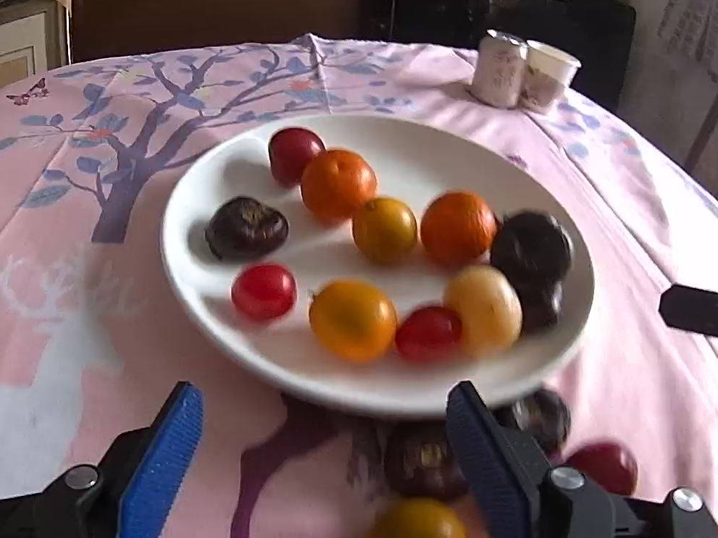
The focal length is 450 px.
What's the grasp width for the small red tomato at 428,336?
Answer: 3.0 centimeters
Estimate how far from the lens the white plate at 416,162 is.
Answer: 33.5 centimeters
